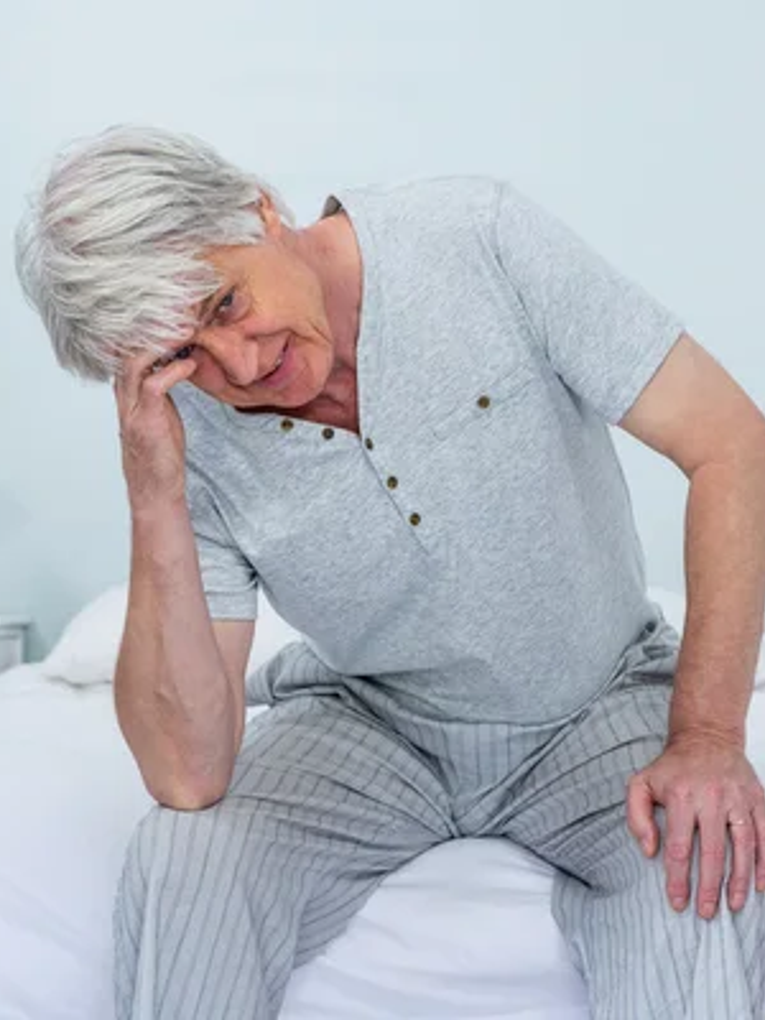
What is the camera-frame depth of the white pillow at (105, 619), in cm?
241.4
